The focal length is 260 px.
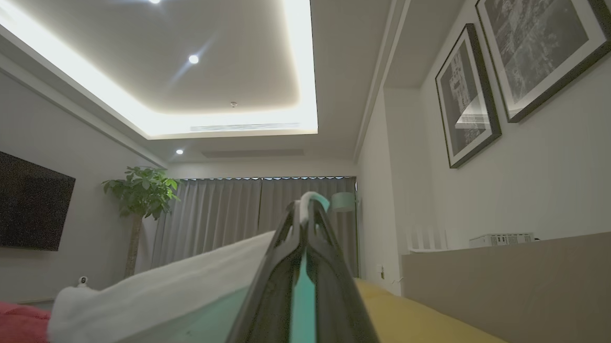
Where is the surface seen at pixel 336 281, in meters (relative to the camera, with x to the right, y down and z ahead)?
(0.008, 0.028, 0.065)

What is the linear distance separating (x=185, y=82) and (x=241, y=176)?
1.69 metres

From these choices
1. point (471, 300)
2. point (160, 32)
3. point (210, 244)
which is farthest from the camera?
point (210, 244)

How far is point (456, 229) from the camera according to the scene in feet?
4.71

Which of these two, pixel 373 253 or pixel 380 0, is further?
pixel 373 253

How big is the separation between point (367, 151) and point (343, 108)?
531 mm

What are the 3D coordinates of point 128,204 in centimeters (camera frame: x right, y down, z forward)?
(-213.3, 40.2, 303.4)

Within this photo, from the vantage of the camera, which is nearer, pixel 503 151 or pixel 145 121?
pixel 503 151

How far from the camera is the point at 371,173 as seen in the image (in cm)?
264.9

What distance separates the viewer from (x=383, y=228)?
202.8 centimetres

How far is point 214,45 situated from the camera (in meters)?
2.19

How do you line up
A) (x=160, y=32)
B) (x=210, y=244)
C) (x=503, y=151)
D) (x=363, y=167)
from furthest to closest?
1. (x=210, y=244)
2. (x=363, y=167)
3. (x=160, y=32)
4. (x=503, y=151)

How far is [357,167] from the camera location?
12.602 feet

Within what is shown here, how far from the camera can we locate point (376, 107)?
7.817 ft

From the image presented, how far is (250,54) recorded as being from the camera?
2.27 metres

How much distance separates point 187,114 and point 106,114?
2.800 ft

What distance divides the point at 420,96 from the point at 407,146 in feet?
1.48

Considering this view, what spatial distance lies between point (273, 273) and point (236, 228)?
3872 mm

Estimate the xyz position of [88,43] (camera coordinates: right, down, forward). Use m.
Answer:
(-1.849, -1.099, 2.168)

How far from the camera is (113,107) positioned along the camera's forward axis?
9.409 ft

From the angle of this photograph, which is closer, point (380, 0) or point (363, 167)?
point (380, 0)

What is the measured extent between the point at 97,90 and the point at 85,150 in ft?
2.17

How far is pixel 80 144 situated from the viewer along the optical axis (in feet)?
8.76
